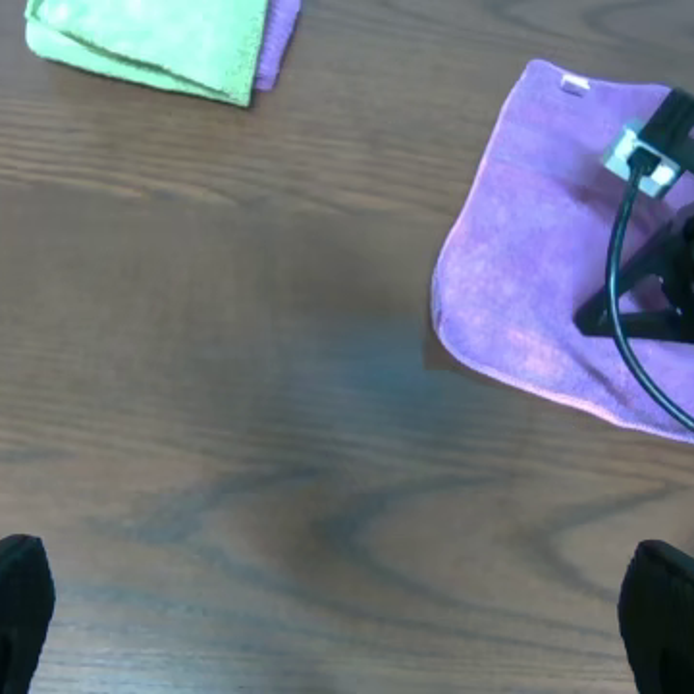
### The lime-green cloth at (168,45): how far in front of the fingers, along the direction the hand points?
Roughly 404 mm.

### left or right of the jaws: the lime-green cloth at (168,45)
Easy: left.

### How far would the fingers have to move in a straight line to touch the lilac cloth at (521,266)?
The gap is 363 mm.

### In the gripper's own coordinates, how far up or down is the lime-green cloth at (168,45) from its approach axis?
That's 71 mm up, gripper frame.

